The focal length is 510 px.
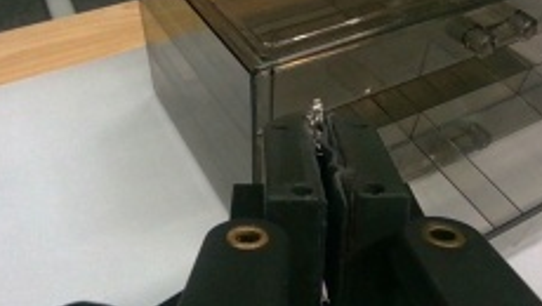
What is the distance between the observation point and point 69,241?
0.242 m

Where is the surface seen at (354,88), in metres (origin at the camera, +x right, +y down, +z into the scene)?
(0.033, -0.025, 0.200)

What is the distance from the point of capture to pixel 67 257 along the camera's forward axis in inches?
9.26

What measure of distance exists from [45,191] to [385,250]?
0.225 m

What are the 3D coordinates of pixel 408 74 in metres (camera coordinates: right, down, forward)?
(0.057, -0.033, 0.211)

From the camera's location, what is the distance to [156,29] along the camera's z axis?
0.842ft

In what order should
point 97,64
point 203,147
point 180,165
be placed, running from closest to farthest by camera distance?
1. point 203,147
2. point 180,165
3. point 97,64

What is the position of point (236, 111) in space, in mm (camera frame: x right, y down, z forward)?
(-13, -15, 190)

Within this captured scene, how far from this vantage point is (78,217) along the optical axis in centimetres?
25.1

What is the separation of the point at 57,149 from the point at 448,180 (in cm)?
21.3

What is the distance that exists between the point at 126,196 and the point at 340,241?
7.82 inches

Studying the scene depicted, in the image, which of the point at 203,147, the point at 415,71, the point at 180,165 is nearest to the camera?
the point at 415,71

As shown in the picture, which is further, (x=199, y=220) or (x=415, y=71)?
(x=199, y=220)

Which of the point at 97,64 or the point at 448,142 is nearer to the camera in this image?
the point at 448,142

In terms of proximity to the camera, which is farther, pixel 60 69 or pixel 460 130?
pixel 60 69

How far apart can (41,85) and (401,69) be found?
0.746 feet

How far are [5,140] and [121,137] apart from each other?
64 mm

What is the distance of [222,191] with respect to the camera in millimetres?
249

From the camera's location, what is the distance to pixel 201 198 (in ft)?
0.853

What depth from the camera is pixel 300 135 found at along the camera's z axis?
0.322 ft

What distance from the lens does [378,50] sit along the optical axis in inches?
7.55

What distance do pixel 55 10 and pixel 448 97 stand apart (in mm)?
1607

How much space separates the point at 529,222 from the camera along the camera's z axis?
18.5 cm
